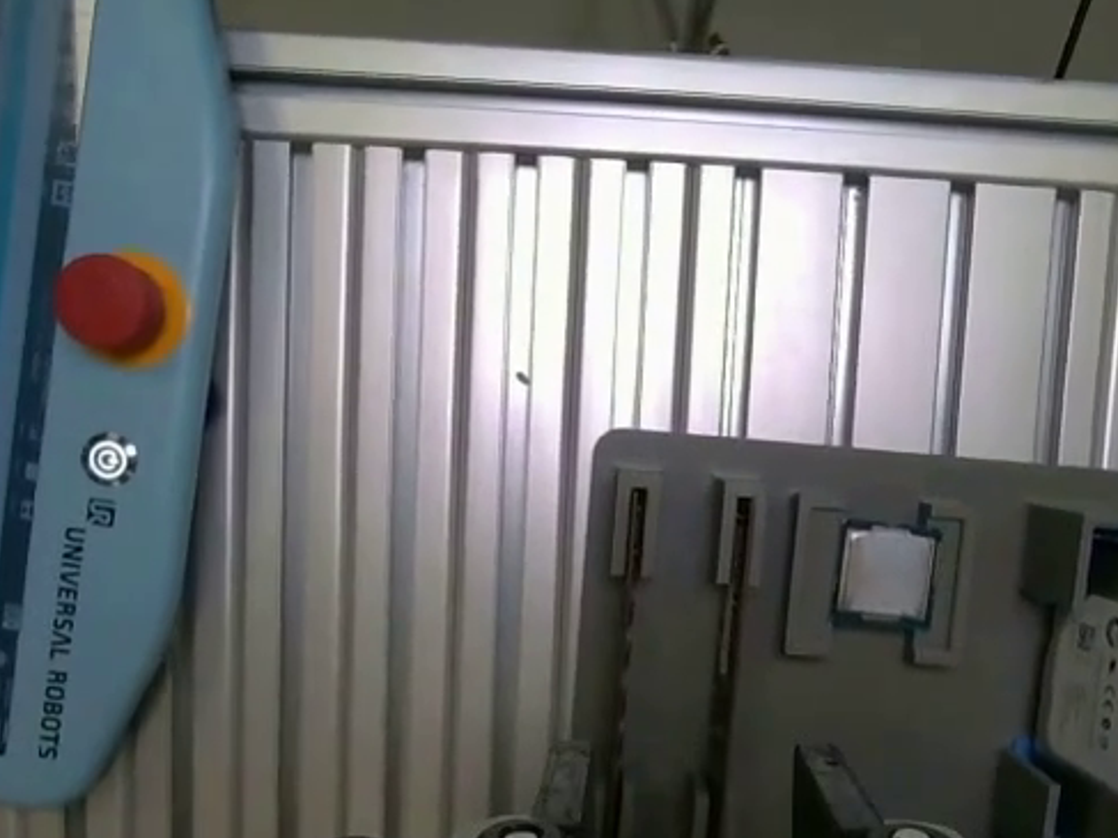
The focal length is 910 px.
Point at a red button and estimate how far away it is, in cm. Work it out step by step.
Pixel: (109, 301)
Opposite edges: (110, 255), (110, 354)
Apparent size = 354 - 255 = 99 px
True size ≈ 2.9 cm
Depth = focal length * true size / apparent size = 910 * 2.9 / 99 = 26.7 cm
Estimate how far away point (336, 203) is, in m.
0.321
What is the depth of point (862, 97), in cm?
32.0
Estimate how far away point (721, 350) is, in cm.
33.0
